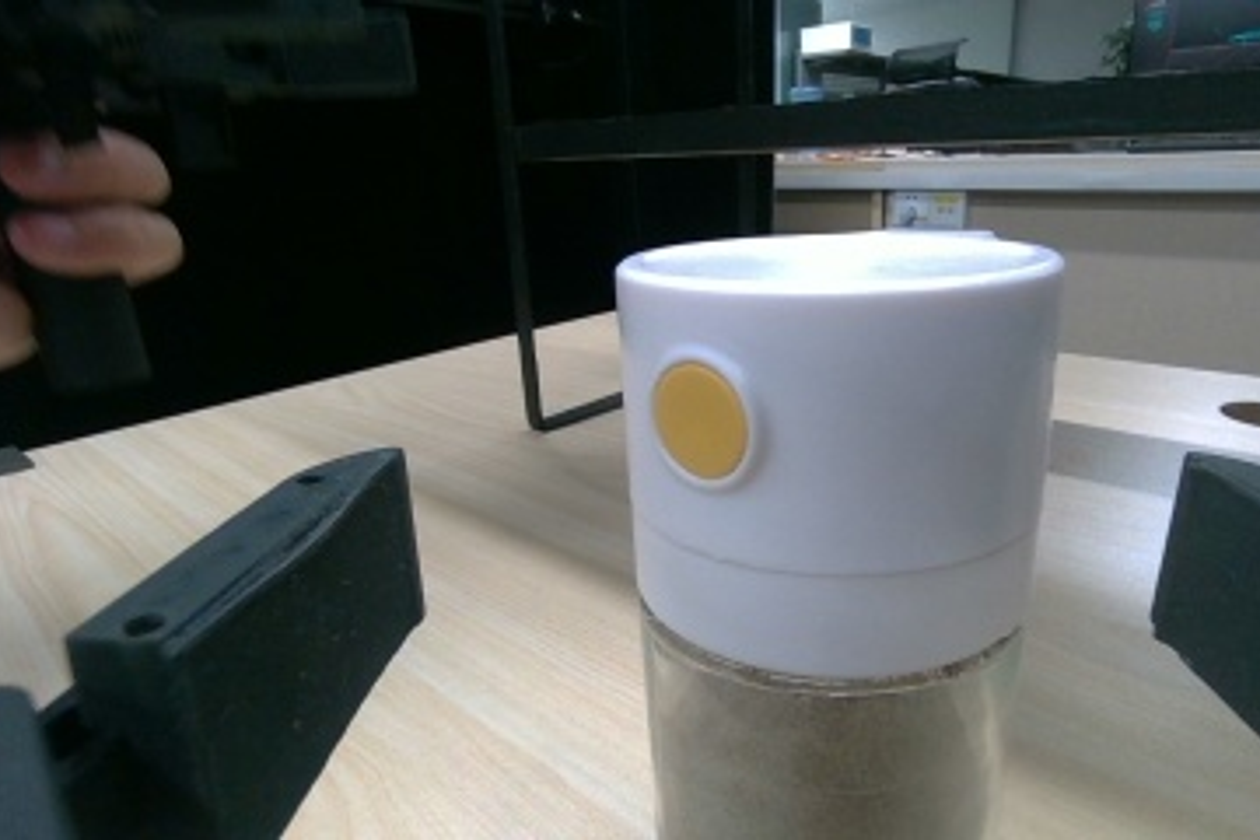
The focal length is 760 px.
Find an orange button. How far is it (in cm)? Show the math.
Location: (701, 421)
Endpoints: (701, 365), (701, 477)
Size in pixels = 477 - 365 = 112 px
Actual size: about 1.4 cm
Depth = focal length * actual size / size in pixels = 760 * 1.4 / 112 = 9.5 cm
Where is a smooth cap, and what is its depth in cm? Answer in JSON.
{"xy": [838, 449], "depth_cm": 8.4}
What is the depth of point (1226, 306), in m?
1.419
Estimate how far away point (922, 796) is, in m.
0.103
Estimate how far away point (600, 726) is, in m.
0.218
